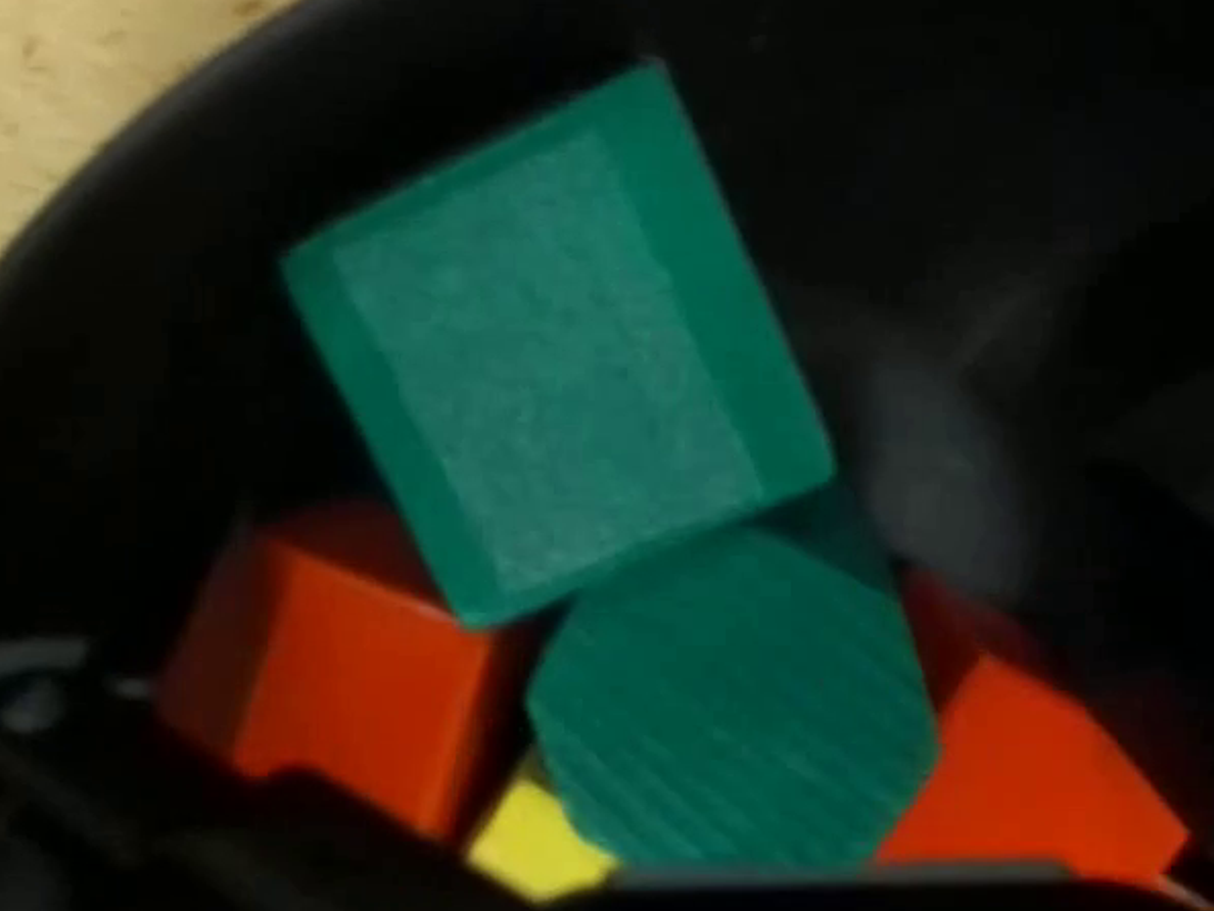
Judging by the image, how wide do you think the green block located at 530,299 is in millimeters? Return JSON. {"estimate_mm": 36}
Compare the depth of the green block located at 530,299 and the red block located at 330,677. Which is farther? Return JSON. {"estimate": "red block"}
